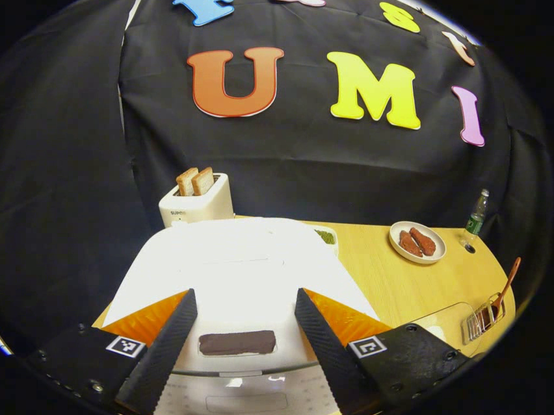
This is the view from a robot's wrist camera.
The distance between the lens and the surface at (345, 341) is 7.5 centimeters.
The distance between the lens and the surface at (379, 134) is 60.0 centimeters.
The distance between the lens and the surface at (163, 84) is 50.2 centimeters.
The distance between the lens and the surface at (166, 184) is 67.9 centimeters.
